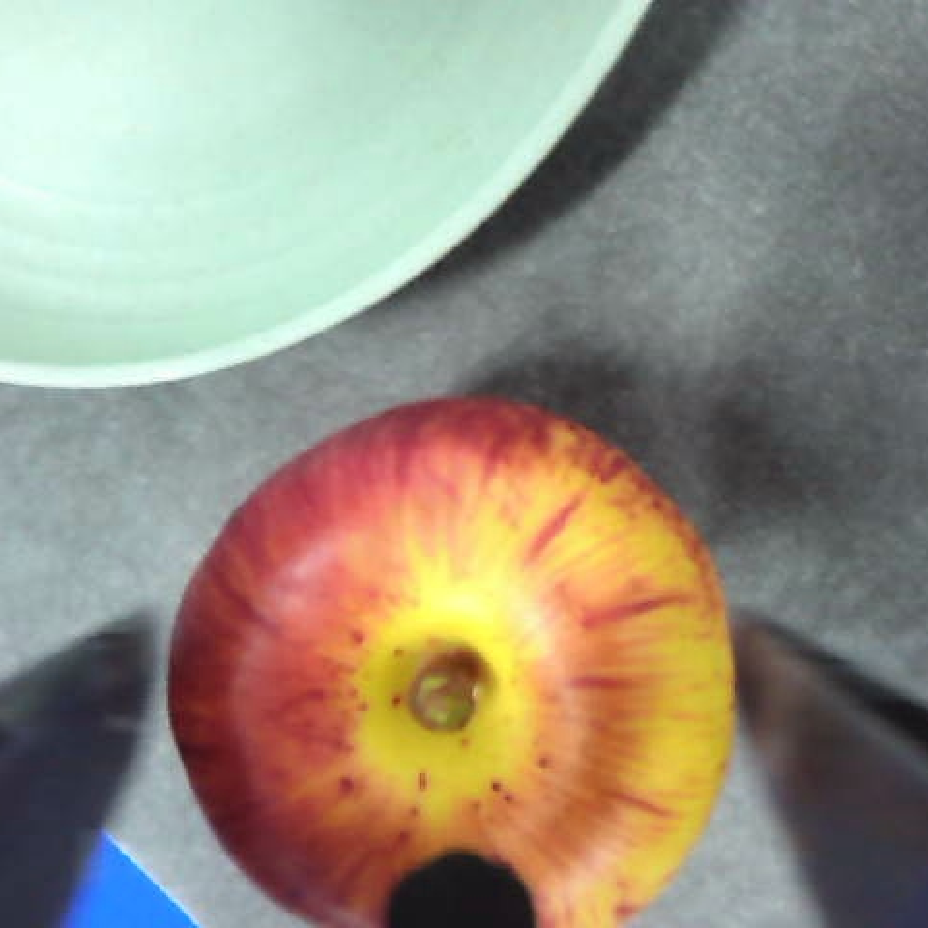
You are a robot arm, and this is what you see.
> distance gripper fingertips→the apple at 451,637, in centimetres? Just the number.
3.6
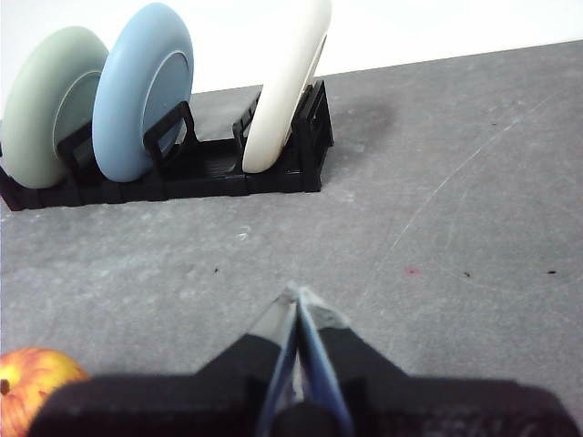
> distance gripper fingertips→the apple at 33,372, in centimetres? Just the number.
15.8
